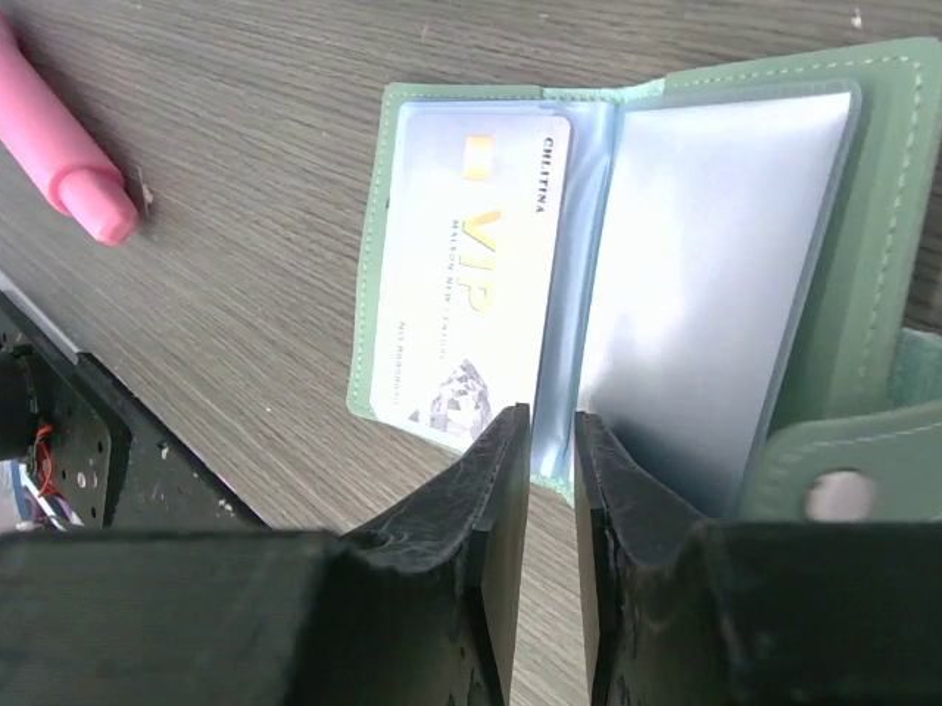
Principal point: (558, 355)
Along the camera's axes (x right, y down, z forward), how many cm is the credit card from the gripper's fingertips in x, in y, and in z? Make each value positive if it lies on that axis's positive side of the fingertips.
(-1.7, -6.8, 1.5)
